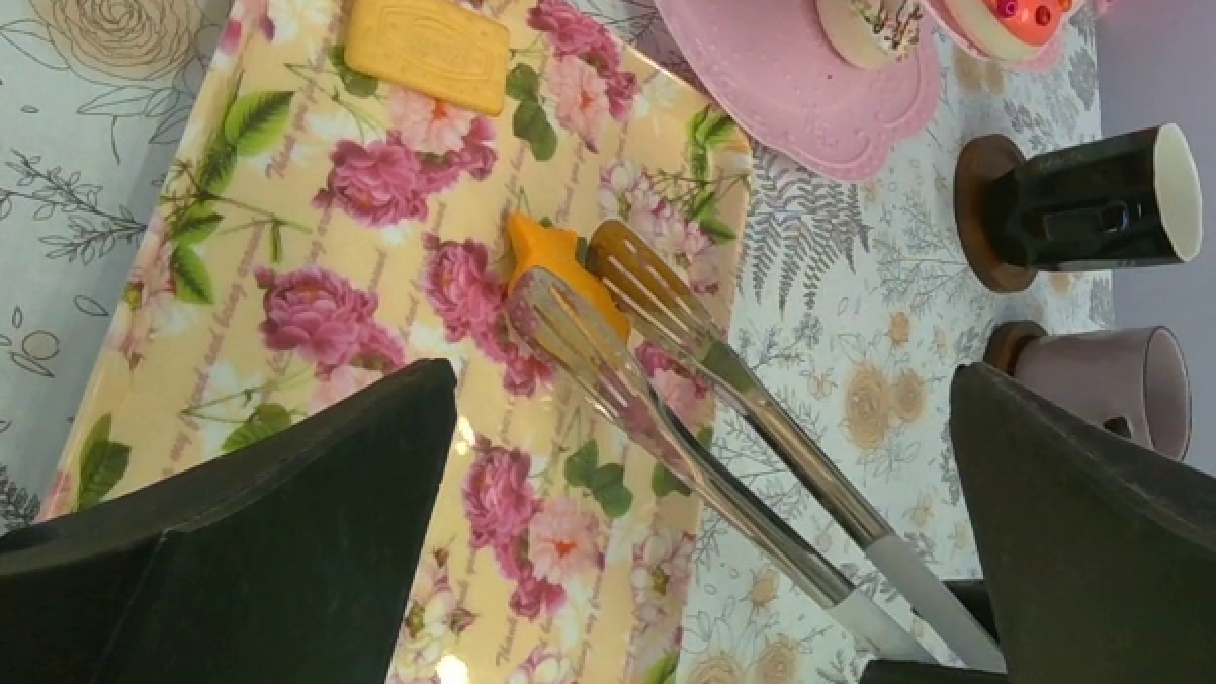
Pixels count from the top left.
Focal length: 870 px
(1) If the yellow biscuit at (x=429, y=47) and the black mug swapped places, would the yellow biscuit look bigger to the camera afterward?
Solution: no
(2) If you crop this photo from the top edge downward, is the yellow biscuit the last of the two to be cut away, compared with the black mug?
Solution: no
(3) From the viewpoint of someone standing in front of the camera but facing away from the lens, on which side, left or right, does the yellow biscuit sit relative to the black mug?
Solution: left
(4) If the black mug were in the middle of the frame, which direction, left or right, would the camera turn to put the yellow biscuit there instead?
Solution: left
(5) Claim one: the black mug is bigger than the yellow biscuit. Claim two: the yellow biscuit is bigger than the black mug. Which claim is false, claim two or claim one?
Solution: claim two
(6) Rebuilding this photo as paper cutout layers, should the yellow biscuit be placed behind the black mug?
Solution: no
